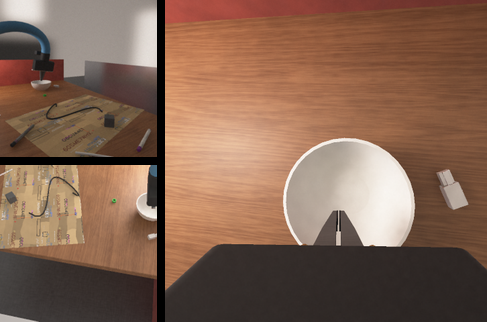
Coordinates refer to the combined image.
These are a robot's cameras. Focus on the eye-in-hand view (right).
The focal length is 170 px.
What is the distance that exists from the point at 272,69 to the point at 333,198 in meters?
0.185

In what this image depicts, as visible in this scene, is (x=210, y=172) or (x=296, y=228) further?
(x=210, y=172)

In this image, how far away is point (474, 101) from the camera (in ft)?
0.604

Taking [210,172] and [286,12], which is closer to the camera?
[286,12]

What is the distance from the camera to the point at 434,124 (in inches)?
7.60

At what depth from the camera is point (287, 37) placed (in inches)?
9.02

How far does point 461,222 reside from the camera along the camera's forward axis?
189mm

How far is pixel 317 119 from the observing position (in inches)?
8.76

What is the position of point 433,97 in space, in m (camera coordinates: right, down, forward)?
(0.124, -0.072, 0.193)

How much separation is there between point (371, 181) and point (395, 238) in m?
0.066

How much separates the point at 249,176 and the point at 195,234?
12.2 cm

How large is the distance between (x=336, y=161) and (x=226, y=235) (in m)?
0.190

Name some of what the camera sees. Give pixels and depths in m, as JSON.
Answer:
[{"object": "bowl", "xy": [350, 190], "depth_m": 0.211}, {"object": "plug", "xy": [451, 190], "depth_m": 0.179}]

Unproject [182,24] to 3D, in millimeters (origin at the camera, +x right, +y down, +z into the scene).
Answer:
(-204, -195, 263)

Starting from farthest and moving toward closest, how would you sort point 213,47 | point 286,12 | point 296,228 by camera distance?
1. point 213,47
2. point 286,12
3. point 296,228

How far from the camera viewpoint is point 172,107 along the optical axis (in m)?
0.269

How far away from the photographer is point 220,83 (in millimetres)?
251

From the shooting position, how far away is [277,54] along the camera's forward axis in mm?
233
